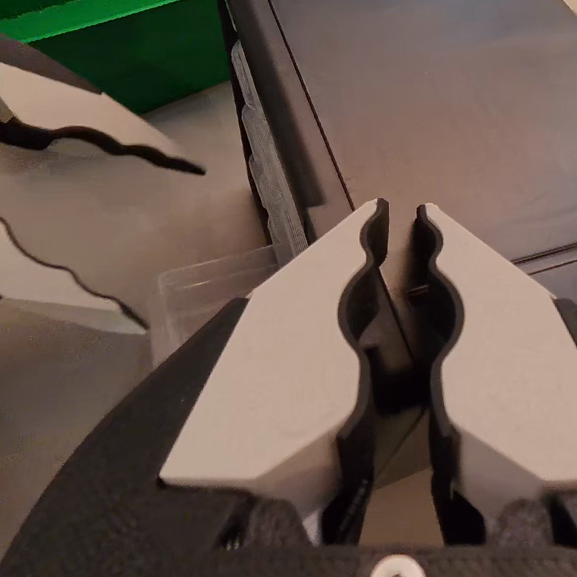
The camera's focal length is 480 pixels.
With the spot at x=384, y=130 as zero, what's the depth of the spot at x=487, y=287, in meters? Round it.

Close to -0.08 m.

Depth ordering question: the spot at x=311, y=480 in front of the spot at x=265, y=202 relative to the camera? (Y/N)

Y

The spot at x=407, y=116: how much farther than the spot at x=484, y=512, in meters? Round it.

0.10 m farther.

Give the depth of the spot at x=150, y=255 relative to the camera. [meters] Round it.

I'd say 0.41 m.

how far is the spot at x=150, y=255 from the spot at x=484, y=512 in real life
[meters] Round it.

approx 0.36 m

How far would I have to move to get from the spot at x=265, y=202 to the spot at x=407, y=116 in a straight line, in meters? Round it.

Close to 0.14 m.

